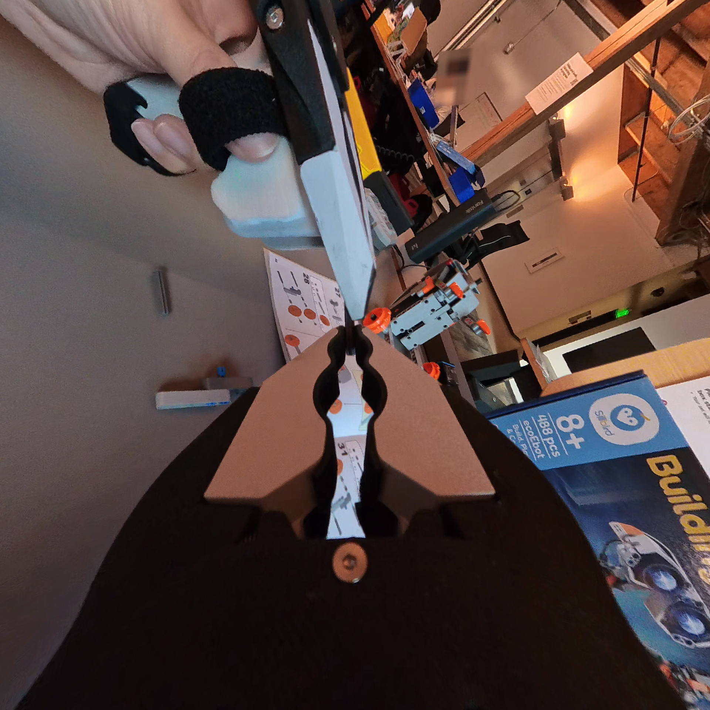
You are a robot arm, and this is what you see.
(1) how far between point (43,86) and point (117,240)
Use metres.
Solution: 0.108
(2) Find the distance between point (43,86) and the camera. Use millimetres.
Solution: 186
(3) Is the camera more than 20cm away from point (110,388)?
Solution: Nope.
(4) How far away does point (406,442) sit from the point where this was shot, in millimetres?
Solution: 77
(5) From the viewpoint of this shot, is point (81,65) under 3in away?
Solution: Nope.
